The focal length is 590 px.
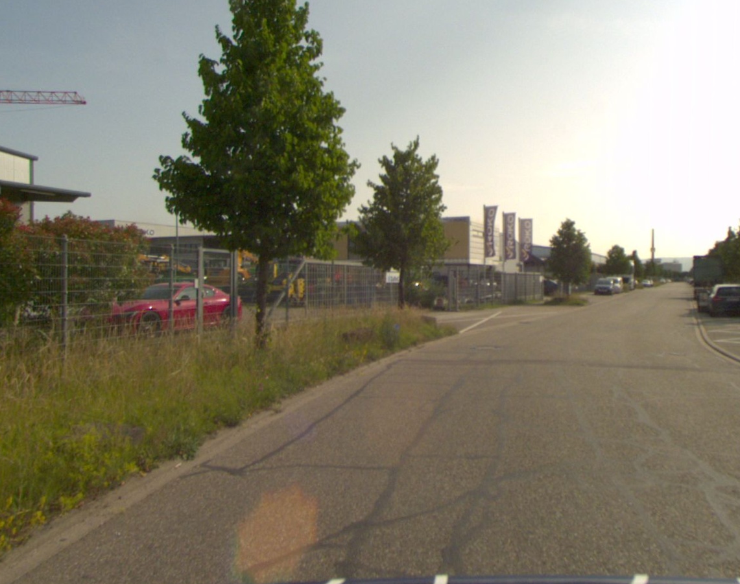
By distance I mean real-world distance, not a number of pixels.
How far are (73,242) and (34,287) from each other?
2869 mm

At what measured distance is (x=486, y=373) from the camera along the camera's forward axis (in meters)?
10.4

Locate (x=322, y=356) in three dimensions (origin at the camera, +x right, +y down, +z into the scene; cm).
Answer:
(-71, 104, 980)

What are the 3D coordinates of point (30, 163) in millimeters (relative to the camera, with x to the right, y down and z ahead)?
(-17112, -6626, 32761)

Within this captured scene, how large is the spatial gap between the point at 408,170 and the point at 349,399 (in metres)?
9.50

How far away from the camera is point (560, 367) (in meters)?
10.9

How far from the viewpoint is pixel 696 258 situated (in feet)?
166

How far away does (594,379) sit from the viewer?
9.62 m

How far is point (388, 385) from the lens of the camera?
9501 millimetres

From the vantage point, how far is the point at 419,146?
16311mm

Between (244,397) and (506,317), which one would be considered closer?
(244,397)

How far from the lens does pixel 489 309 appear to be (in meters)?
31.9

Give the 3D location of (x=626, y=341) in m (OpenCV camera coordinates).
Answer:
(7.24, 1.38, 15.73)

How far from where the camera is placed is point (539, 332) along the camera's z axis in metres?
19.0

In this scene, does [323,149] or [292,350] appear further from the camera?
[292,350]

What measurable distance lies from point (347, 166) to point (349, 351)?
137 inches

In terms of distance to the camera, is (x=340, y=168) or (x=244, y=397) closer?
(x=244, y=397)

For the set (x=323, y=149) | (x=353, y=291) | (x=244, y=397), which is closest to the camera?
(x=244, y=397)

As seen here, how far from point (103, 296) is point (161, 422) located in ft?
26.2

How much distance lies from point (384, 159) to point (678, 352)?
9.19 meters

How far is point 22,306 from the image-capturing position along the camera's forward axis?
8967 millimetres

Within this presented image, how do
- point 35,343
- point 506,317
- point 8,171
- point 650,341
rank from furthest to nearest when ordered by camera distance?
point 8,171, point 506,317, point 650,341, point 35,343

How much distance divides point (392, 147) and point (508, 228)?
22.7 metres
